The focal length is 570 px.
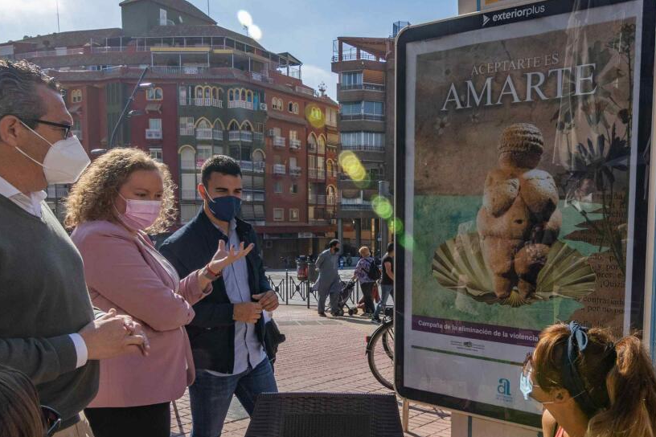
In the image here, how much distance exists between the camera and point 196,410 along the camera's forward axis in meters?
2.91

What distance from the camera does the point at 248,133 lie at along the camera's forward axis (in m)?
51.5

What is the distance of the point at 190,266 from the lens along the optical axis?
123 inches

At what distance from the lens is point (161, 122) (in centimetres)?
4888

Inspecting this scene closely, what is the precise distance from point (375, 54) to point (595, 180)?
180ft

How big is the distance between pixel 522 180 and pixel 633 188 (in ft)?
1.42

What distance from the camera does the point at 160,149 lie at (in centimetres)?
4856

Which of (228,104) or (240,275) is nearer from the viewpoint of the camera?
(240,275)

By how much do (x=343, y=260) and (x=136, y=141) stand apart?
20.0 meters

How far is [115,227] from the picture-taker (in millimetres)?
2396

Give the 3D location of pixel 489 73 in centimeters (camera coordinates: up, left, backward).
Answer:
(65, -73, -269)

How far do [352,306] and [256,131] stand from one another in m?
39.0

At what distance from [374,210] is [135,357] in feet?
167

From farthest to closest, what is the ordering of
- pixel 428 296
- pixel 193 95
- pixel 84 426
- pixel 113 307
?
pixel 193 95 → pixel 428 296 → pixel 113 307 → pixel 84 426

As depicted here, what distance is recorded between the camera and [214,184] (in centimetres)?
312

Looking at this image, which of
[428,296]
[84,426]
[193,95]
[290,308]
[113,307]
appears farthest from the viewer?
[193,95]

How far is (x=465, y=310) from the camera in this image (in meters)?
2.79

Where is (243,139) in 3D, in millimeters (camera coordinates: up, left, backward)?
(6982, 7584, -51125)

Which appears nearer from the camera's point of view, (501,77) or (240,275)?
(501,77)

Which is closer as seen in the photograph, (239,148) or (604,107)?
(604,107)

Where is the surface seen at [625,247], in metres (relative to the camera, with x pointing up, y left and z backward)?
(-0.12, -1.18, -2.35)

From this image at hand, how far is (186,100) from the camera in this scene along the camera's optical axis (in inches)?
1935

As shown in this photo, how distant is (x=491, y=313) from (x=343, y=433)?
35.1 inches
